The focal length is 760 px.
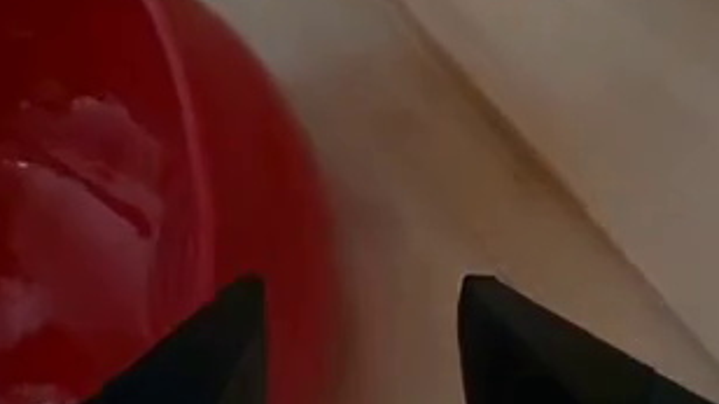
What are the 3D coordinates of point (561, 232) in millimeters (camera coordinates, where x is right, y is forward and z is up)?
(60, 234, -9)

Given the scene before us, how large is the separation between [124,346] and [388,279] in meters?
0.12

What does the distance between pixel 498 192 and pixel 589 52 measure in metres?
0.05

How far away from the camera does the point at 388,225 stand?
0.28 metres

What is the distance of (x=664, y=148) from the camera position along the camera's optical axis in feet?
0.70

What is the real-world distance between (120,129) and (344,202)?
3.82 inches

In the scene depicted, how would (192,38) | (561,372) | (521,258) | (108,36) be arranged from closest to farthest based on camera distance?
(561,372), (192,38), (521,258), (108,36)

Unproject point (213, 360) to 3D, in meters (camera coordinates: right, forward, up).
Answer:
(-0.014, 0.073, -0.015)

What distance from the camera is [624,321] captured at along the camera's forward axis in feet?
0.72

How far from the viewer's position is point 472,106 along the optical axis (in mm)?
256

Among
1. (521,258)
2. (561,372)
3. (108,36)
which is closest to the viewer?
(561,372)

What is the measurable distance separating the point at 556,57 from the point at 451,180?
53 mm

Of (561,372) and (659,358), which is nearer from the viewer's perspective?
(561,372)

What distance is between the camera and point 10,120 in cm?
31.0

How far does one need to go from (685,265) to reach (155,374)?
17.5cm

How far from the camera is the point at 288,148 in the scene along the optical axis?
23.6cm

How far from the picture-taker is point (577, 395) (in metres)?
0.07

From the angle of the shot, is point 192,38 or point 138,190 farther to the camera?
point 138,190

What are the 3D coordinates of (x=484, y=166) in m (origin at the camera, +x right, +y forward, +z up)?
(0.040, 0.252, 0.012)

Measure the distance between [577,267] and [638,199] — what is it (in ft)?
0.09

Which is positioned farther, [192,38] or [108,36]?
[108,36]

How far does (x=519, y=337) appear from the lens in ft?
0.28

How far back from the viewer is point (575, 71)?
0.23m
